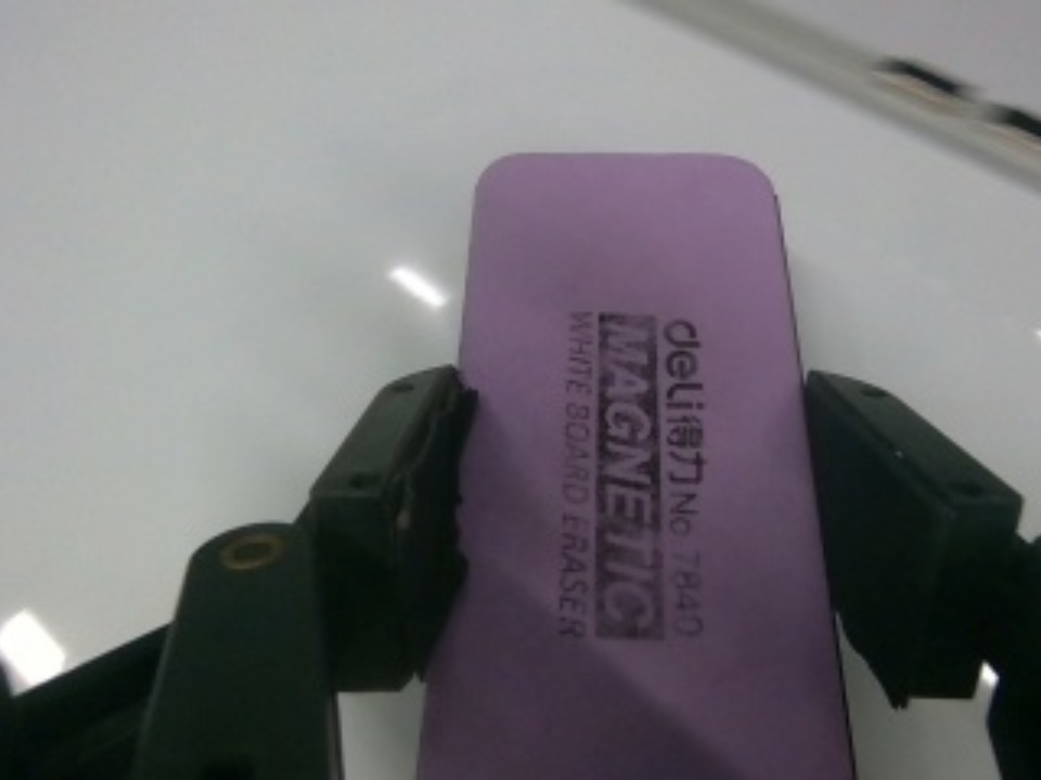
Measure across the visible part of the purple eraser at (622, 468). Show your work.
Physical size ≈ 4.1 cm
Edge pixels: (463, 468), (808, 468)
Apparent size = 808 - 463 = 345 px
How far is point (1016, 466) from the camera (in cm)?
12.5
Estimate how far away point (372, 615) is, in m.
0.069
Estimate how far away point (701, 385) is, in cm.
8.9
